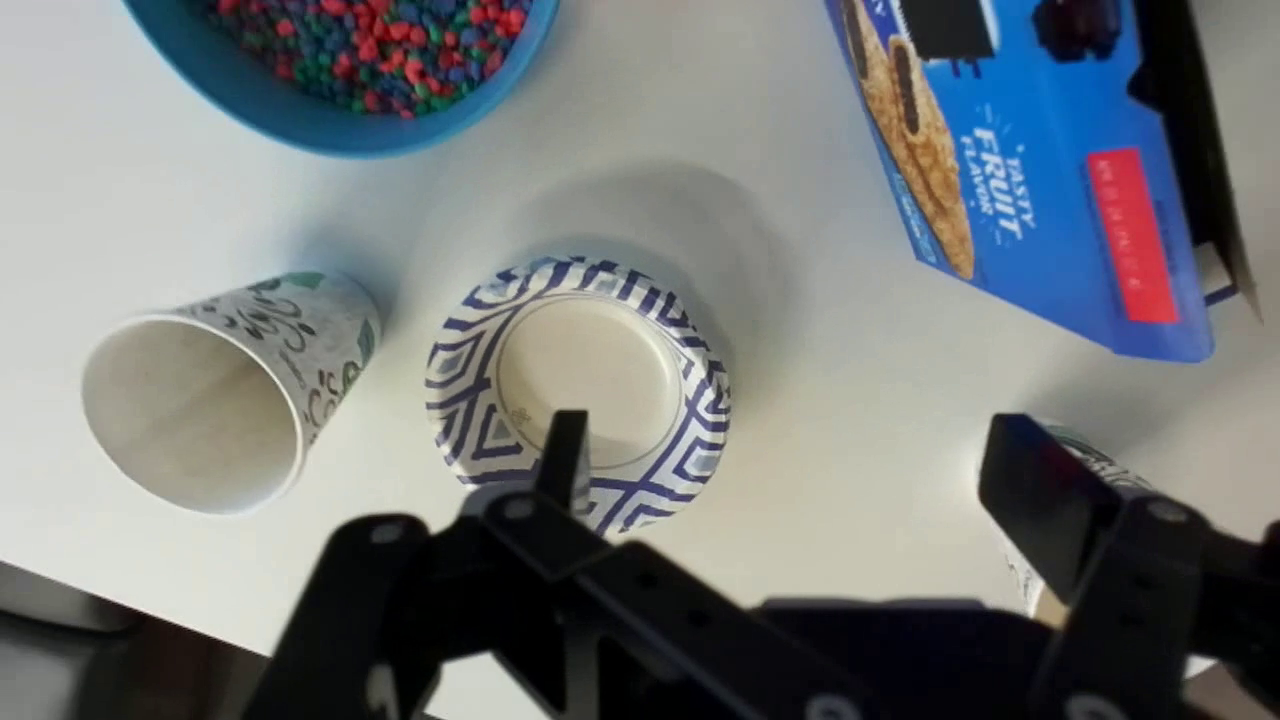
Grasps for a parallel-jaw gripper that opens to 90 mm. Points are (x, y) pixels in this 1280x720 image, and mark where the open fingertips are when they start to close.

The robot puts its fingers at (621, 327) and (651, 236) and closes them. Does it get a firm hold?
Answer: Yes

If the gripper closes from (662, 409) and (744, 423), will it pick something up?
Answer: Yes

